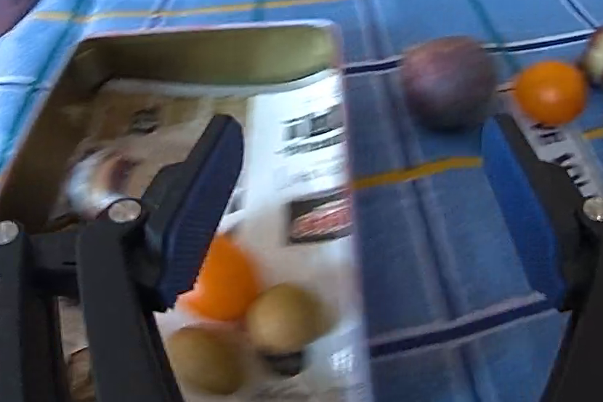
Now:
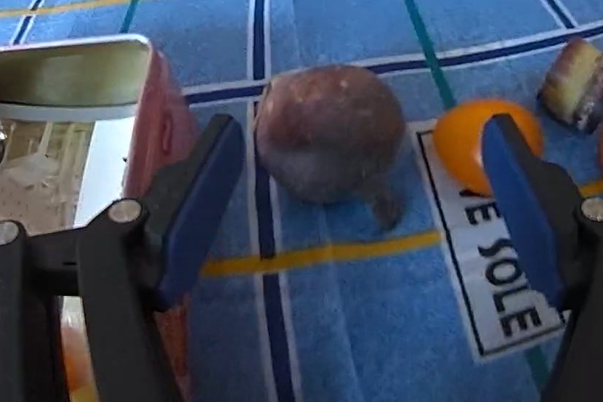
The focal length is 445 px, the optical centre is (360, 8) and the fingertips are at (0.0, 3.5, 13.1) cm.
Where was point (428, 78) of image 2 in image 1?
[500, 58]
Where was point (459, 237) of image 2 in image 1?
[539, 152]
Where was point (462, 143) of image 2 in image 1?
[537, 90]
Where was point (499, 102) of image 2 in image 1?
[557, 65]
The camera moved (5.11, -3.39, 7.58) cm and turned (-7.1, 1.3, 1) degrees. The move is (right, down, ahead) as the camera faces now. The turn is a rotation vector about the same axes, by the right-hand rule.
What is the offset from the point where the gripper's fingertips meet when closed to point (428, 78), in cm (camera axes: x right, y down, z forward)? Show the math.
In image 1: (500, 58)
Lens distortion: small
Without the rotation = (500, 58) rotated by (7.1, -1.3, -1) degrees = (489, 0)
Parallax in y = 0 - 78 = -78 px
Pixels from centre = 0 - 8 = -8 px
Depth = (focal length * move down - pixels from centre * move ahead) / parallax = (445 * (-3.39) - (-8) * 7.58) / (-78) = (-1508.55 - (-60.64)) / (-78) = -1447.91 / (-78) = 18.6 cm
Right of the camera = (x - centre x) * depth / focal length = (428 - 360) * 18.6 / 445 = 2.8 cm
Down from the camera = (y - centre y) * depth / focal length = (78 - 8) * 18.6 / 445 = 2.9 cm
From the fingertips = (right, down, depth) - fingertips = (2.8, 2.9, 18.6) - (0.0, 3.5, 13.1) = (2.8, -0.6, 5.5) cm
If I closed now, would that point be between the fingertips? no
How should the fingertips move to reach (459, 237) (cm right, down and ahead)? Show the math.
In image 1: (539, 152)
Lens distortion: noticeable, but triangulation still works here
Without the rotation = (539, 152) rotated by (7.1, -1.3, -1) degrees = (524, 89)
Parallax in y = 89 - 237 = -148 px
Pixels from centre = 89 - 8 = 81 px
Depth = (focal length * move down - pixels from centre * move ahead) / parallax = (445 * (-3.39) - 81 * 7.58) / (-148) = (-1508.55 - 613.98) / (-148) = -2122.53 / (-148) = 14.3 cm
Right of the camera ≈ 3.6 cm
Down from the camera ≈ 8.3 cm
From the fingertips = (right, down, depth) - fingertips = (3.6, 8.3, 14.3) - (0.0, 3.5, 13.1) = (3.6, 4.8, 1.2) cm
If I closed now, would that point be between the fingertips? no
